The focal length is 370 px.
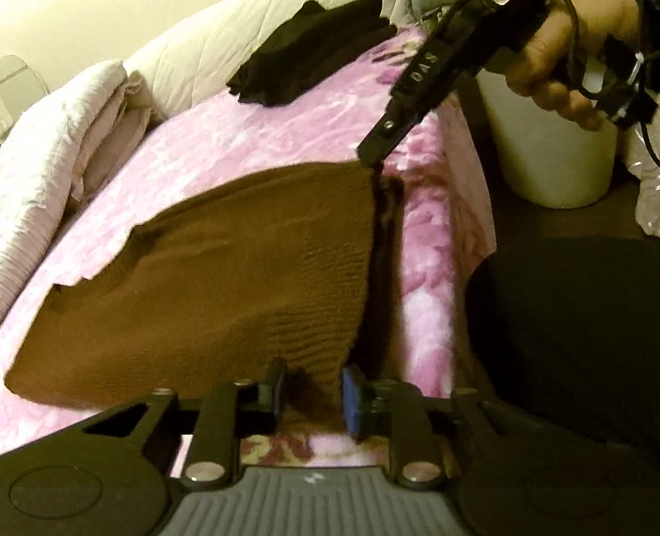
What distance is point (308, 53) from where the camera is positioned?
55.8 centimetres

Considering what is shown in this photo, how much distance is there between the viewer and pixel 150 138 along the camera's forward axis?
0.888 meters

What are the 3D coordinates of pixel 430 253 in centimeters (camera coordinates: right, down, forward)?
(6.0, -0.9, 21.3)

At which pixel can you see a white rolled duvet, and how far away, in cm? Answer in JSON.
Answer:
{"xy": [39, 144], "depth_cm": 67.5}

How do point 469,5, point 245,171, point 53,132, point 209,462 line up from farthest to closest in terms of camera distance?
1. point 53,132
2. point 245,171
3. point 469,5
4. point 209,462

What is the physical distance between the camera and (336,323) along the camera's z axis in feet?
0.563

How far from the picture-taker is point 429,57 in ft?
0.606

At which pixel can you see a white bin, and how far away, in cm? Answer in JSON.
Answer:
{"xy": [554, 149], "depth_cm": 69.9}

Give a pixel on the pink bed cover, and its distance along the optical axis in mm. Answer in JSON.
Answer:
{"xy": [232, 124], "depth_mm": 625}

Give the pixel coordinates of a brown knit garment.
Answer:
(232,278)

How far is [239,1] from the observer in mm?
766

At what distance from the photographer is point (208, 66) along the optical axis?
0.864m

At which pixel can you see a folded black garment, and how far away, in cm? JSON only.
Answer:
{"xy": [316, 50], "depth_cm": 56.2}

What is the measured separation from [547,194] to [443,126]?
0.632 m

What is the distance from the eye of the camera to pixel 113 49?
0.987 metres

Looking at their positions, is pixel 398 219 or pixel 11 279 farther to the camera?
pixel 11 279

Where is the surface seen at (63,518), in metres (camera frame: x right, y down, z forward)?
(-0.042, 0.040, 0.036)

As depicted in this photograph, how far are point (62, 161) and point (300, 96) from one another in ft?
1.940

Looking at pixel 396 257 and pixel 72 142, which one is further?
pixel 72 142

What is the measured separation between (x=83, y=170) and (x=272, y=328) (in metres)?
0.870

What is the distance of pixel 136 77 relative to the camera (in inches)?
35.04

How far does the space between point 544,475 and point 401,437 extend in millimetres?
32
